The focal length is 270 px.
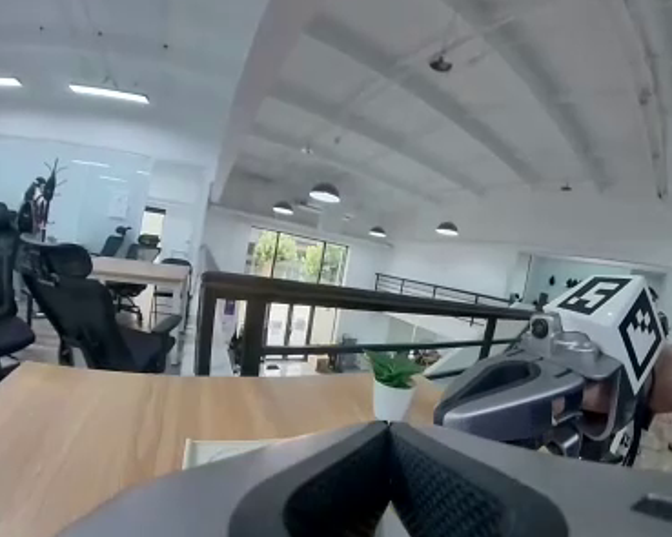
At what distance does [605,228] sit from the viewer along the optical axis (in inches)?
143.15

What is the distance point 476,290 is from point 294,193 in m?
4.866

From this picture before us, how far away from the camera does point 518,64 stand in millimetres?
2187

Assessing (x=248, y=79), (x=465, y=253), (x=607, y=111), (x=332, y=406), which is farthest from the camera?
(x=465, y=253)

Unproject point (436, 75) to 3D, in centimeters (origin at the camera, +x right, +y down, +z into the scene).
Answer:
(117.8, -252.1, 302.0)

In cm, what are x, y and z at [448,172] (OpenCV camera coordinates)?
(230.2, -207.8, 532.5)

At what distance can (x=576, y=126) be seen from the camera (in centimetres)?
277.0

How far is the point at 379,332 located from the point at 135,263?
5.324 meters

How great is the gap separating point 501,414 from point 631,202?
6.221 m

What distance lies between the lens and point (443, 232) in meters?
6.029

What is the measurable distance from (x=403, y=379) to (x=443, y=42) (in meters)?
3.457

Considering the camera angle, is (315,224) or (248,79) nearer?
(248,79)

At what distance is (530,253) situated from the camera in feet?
16.143

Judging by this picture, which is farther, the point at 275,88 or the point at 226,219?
the point at 226,219

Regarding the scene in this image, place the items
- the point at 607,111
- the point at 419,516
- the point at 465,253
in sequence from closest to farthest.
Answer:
the point at 419,516, the point at 607,111, the point at 465,253

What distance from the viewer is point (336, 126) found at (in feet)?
15.316

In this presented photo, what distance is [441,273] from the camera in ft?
19.936

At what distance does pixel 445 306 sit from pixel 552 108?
3.345 meters

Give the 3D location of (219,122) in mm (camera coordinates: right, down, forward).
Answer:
(-2087, -2534, 4540)

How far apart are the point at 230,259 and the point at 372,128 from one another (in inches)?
159.50

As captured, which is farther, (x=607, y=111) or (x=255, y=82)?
(x=607, y=111)

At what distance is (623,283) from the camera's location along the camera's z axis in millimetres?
150

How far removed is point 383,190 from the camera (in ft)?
21.473
